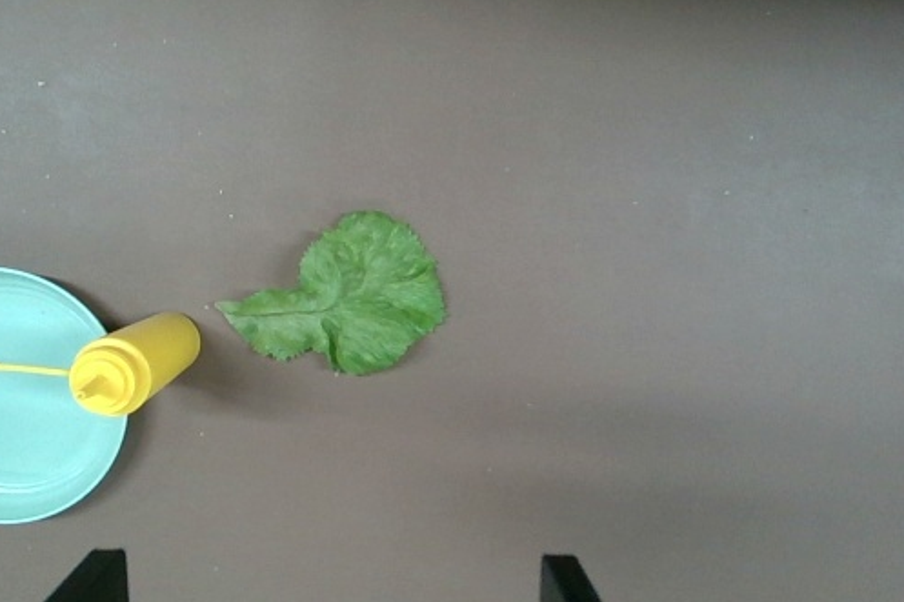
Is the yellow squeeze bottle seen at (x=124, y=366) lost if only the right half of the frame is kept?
yes

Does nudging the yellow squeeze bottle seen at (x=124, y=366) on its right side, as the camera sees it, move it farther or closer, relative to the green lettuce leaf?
farther

